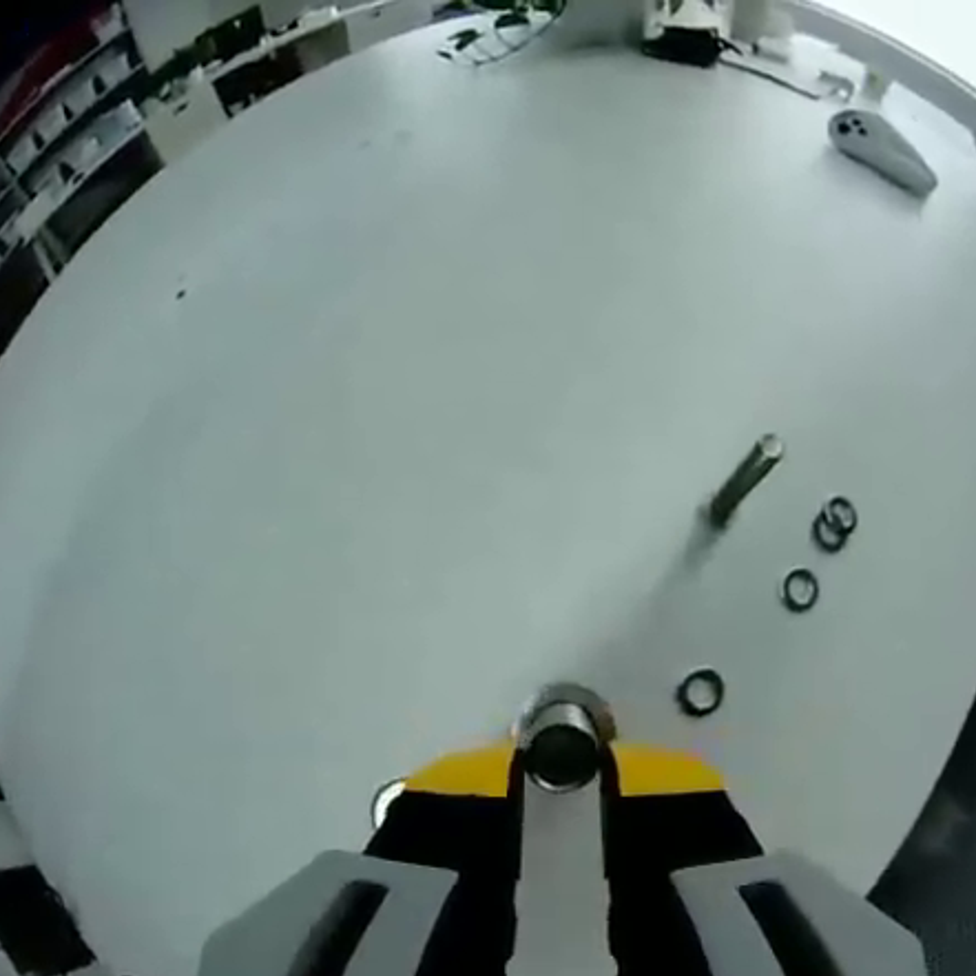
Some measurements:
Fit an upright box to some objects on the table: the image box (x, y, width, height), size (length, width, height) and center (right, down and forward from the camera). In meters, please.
metal bolt: [706, 434, 77, 97], [0.011, 0.009, 0.061], [0.089, -0.001, 0.151] m

